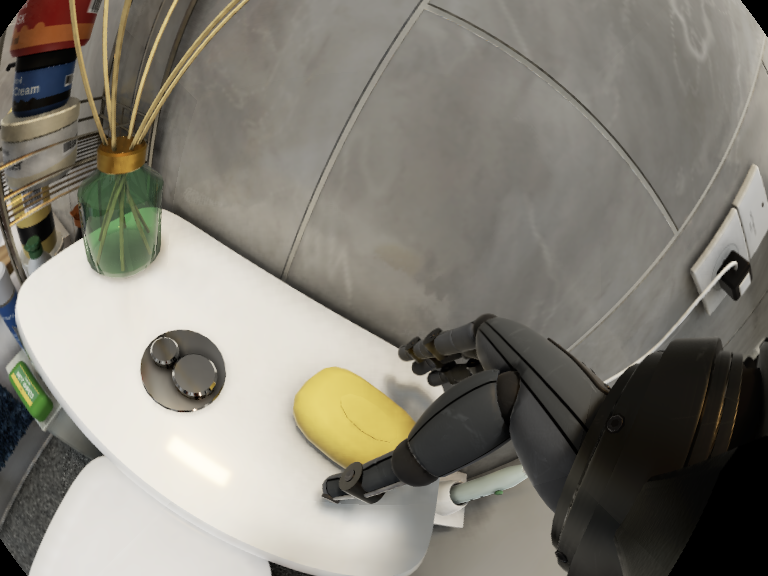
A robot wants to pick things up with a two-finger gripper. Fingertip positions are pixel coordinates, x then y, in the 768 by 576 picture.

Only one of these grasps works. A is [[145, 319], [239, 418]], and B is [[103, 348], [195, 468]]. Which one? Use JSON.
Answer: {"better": "A", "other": "misses"}

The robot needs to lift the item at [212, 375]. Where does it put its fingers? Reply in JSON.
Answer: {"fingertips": [[159, 320], [219, 422]]}

